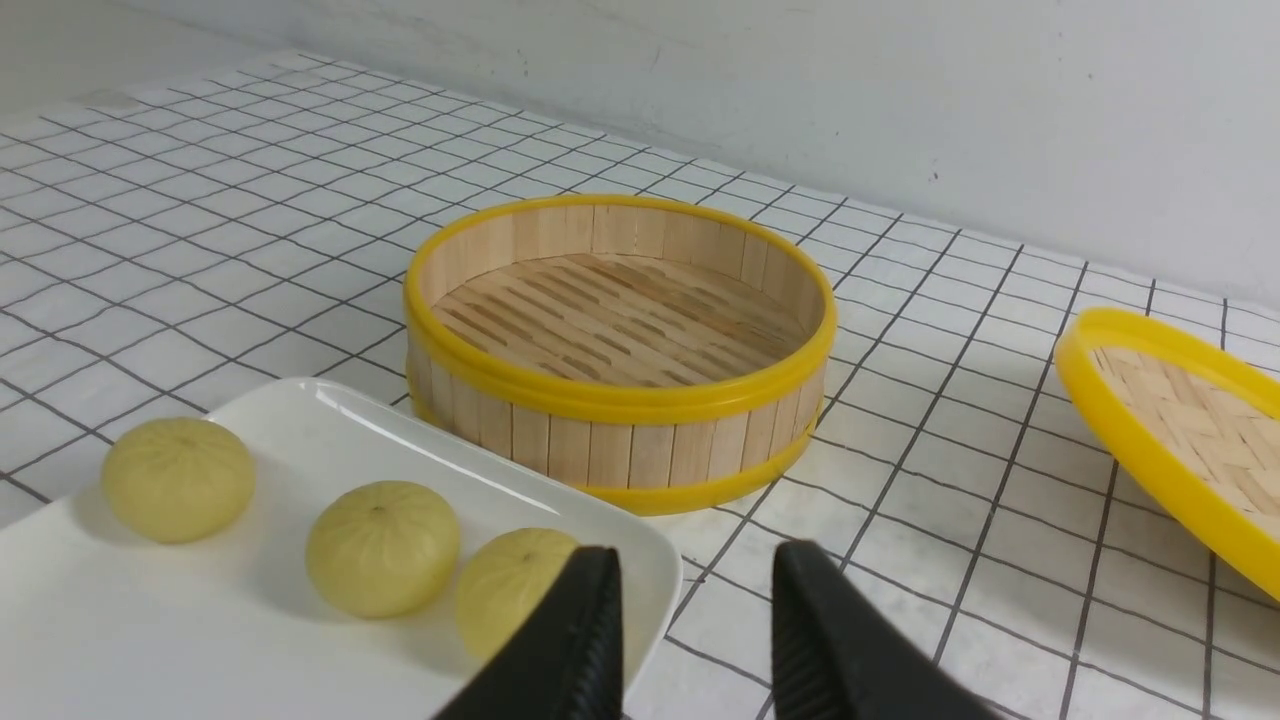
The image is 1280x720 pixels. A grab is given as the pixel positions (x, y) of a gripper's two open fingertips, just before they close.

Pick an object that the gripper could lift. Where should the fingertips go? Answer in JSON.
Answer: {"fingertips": [[281, 591], [488, 540]]}

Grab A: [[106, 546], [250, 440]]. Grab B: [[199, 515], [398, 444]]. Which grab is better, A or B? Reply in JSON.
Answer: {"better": "A", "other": "finger_hits_object"}

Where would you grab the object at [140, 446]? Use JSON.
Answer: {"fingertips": [[84, 529], [281, 462]]}

